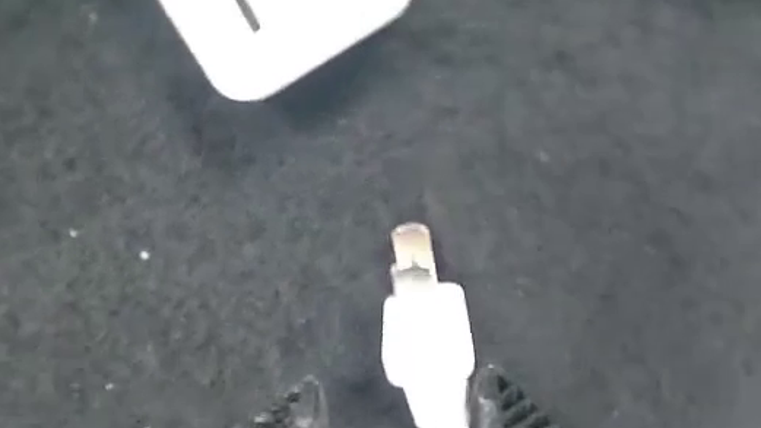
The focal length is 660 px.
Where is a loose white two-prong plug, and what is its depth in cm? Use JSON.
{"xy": [425, 354], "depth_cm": 11.3}
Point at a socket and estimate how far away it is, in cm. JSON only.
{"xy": [279, 15], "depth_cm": 8.3}
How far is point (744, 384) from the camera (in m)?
0.14
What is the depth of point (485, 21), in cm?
10.7
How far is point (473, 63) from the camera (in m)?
0.11
